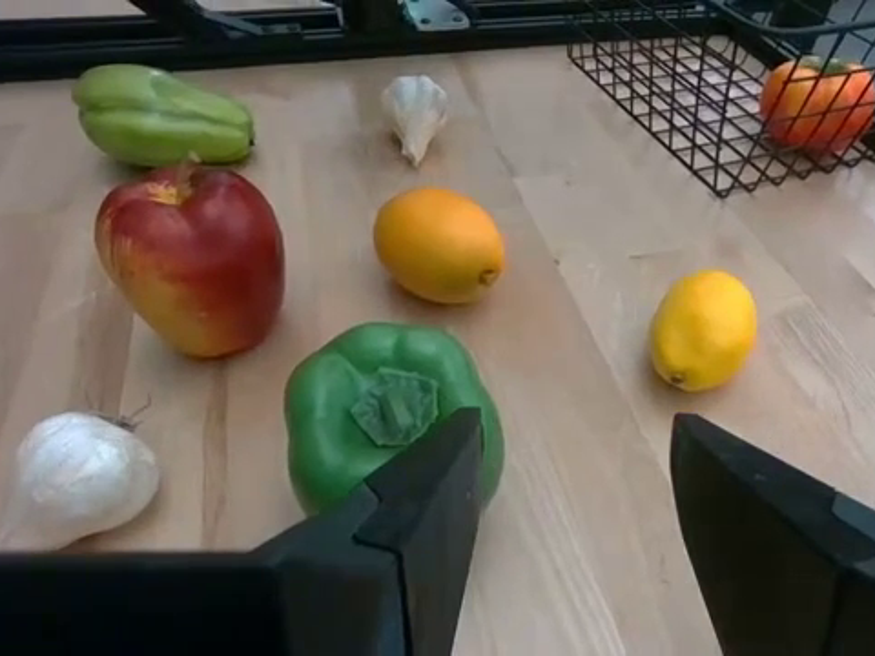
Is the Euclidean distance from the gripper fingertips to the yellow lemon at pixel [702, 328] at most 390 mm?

Yes.

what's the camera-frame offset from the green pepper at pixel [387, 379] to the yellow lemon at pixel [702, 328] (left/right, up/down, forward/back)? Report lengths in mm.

130 mm right, 18 mm up, 75 mm forward.

